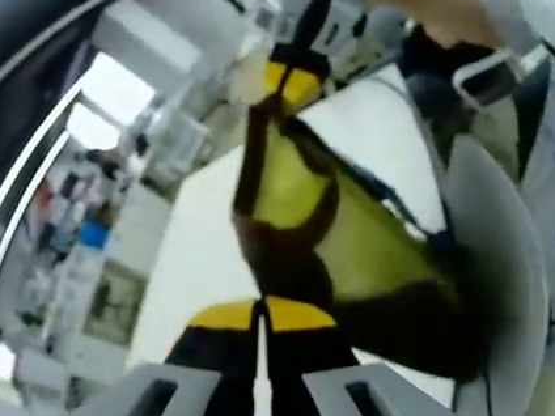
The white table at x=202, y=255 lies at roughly 3.2ft from the camera.
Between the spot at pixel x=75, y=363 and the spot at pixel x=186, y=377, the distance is 8.4ft.
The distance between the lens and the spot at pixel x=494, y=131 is 3.6ft.
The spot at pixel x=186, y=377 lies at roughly 0.2ft from the camera.
